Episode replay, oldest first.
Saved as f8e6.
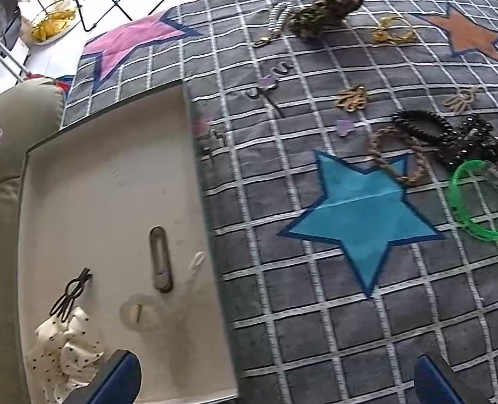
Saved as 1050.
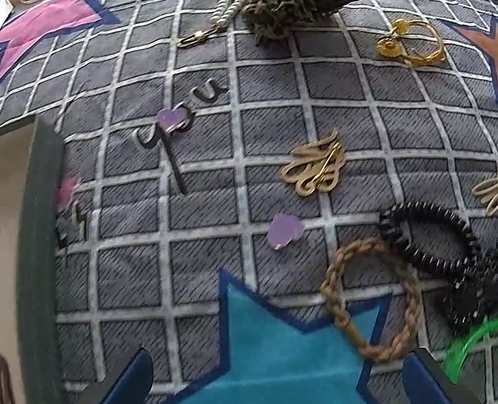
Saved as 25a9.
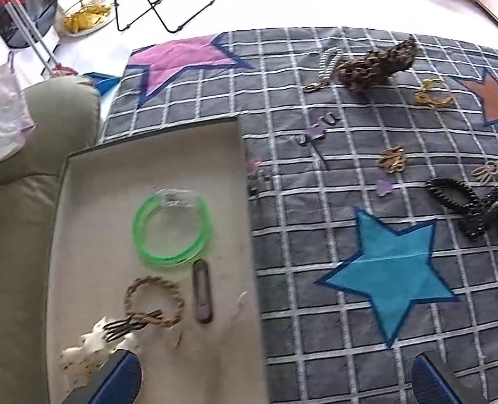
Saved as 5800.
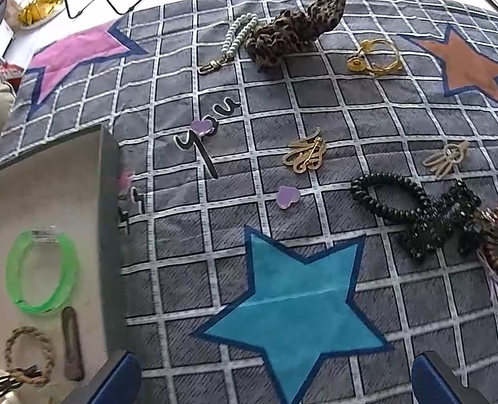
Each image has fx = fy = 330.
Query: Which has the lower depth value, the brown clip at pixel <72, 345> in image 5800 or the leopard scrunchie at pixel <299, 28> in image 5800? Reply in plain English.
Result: Of the brown clip at pixel <72, 345> in image 5800 and the leopard scrunchie at pixel <299, 28> in image 5800, the one in front from the camera's view is the brown clip.
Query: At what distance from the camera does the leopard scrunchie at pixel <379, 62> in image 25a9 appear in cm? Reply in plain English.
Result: Measured from the camera, the leopard scrunchie at pixel <379, 62> in image 25a9 is 35.6 centimetres away.
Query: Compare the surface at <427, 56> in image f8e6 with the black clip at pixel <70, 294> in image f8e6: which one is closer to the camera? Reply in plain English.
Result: Of the surface at <427, 56> in image f8e6 and the black clip at pixel <70, 294> in image f8e6, the shallower in depth is the black clip at pixel <70, 294> in image f8e6.
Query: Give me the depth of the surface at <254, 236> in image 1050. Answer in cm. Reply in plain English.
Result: The picture puts the surface at <254, 236> in image 1050 at a depth of 16.9 centimetres.
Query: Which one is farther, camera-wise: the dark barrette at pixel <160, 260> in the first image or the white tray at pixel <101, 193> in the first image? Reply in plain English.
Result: Looking at the dark barrette at pixel <160, 260> in the first image and the white tray at pixel <101, 193> in the first image, the one further back is the white tray.
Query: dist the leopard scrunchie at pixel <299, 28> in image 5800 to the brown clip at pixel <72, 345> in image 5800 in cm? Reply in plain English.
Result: Going straight from the leopard scrunchie at pixel <299, 28> in image 5800 to the brown clip at pixel <72, 345> in image 5800 covers 33.2 centimetres.
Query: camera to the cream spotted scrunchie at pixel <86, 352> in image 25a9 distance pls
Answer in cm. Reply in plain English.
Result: The camera is separated from the cream spotted scrunchie at pixel <86, 352> in image 25a9 by 22.9 centimetres.
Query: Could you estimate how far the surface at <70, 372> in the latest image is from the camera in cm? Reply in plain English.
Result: The range from the camera to the surface at <70, 372> in the latest image is 20.1 centimetres.
